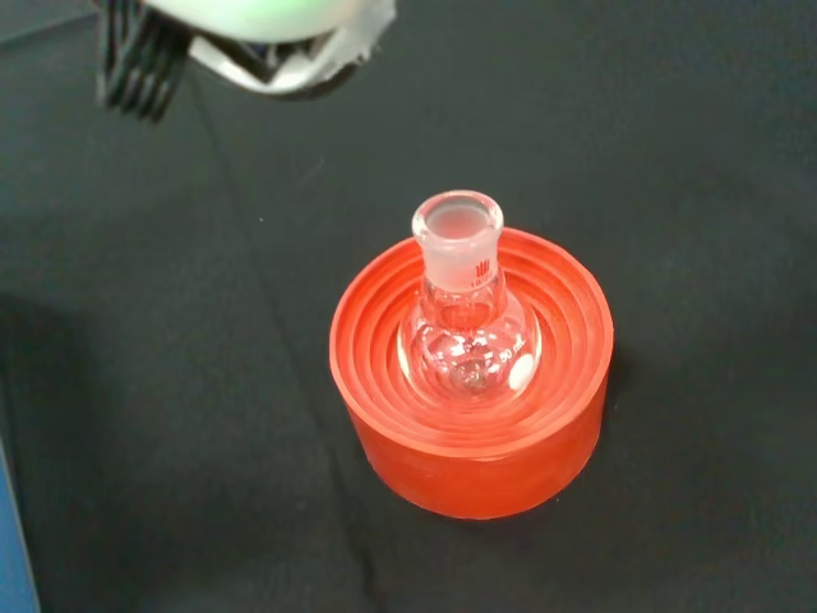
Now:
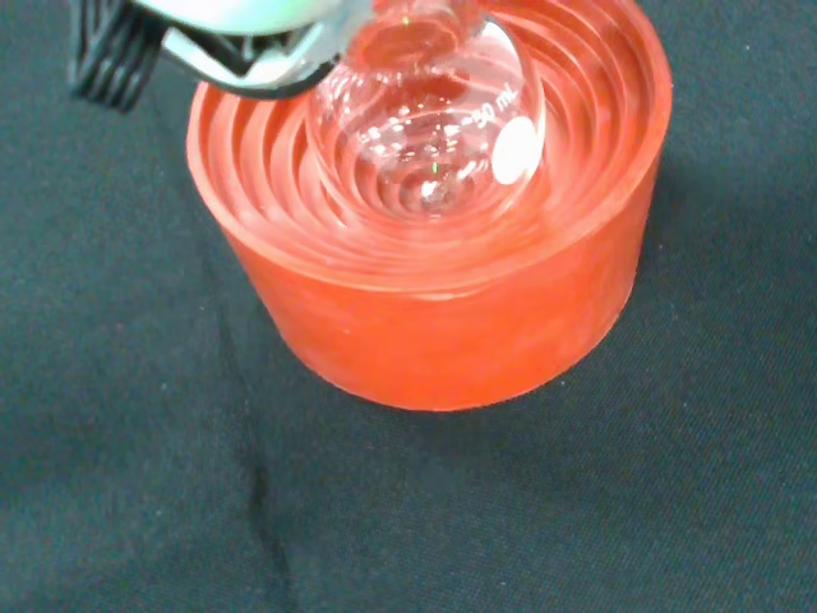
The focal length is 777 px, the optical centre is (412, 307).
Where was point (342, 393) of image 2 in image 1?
[417, 508]
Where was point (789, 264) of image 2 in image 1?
[697, 420]
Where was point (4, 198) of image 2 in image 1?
[172, 371]
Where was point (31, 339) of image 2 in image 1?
[206, 473]
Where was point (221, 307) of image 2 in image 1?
[331, 449]
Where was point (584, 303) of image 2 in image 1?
[568, 454]
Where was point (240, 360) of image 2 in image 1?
[348, 486]
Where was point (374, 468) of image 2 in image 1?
[441, 558]
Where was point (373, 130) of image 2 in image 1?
[440, 353]
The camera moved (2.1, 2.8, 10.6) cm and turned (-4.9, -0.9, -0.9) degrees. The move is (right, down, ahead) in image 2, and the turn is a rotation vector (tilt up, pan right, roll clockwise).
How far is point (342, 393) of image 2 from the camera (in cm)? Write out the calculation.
Same point in image 1: (417, 508)
Lens distortion: small
Corrected for the turn = (417, 508) rotated by (4.9, 0.9, 0.9) degrees = (426, 439)
Parallax in x = 426 − 342 = 84 px
Pixels from centre = 426 − 412 = 14 px
Depth = (focal length × move right − pixels from centre × move ahead) / parallax = (777 × 2.1 − 14 × 10.6) / 84 = (1631.7 − 148.4) / 84 = 1483.3 / 84 = 17.7 cm
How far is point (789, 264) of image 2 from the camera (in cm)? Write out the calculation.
Same point in image 1: (697, 420)
Lens distortion: small
Corrected for the turn = (697, 420) rotated by (4.9, 0.9, 0.9) degrees = (707, 358)
Parallax in y = 358 − 264 = 94 px
Pixels from centre = 358 − 307 = 51 px
Depth = (focal length × move down − pixels from centre × move ahead) / parallax = (777 × 2.8 − 51 × 10.6) / 94 = (2175.6 − 540.6) / 94 = 1635 / 94 = 17.4 cm
